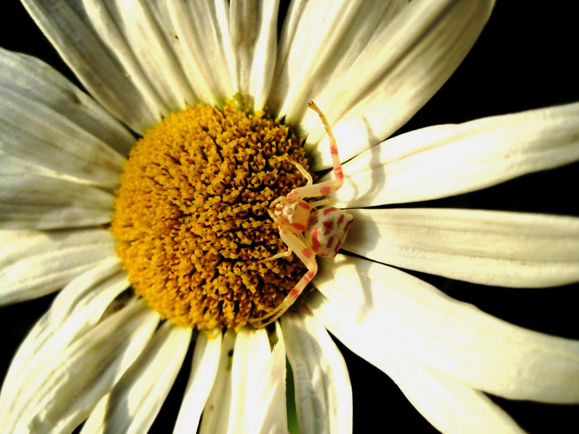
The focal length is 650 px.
Seen from the camera, the crab spider at (309,225) lies at a depth of 5 cm.
The distance of point (482,72) from the crab spider at (309,225) is about 2 cm.
Relative to the camera, point (137,61) sits at a depth of 6 cm.
From where the picture was taken, point (21,235) is about 6 cm away.
The camera's distance to point (450,10) comes out to 4 cm.
From where the picture was taken, point (482,72) is about 5 cm away.
